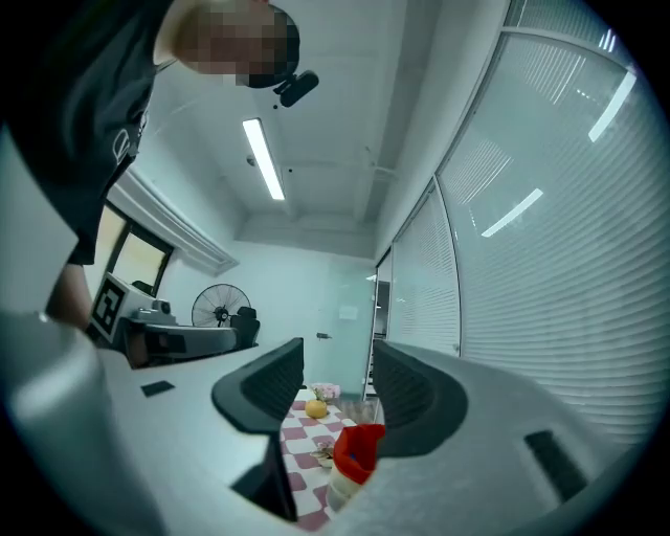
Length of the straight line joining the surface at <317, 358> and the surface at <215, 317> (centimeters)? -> 162.7
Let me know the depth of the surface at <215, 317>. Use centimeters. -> 164.4
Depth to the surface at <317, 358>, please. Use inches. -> 90.1
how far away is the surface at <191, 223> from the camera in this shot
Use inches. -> 64.6
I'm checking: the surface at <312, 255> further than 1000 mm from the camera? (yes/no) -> yes
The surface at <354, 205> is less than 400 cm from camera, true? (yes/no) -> yes
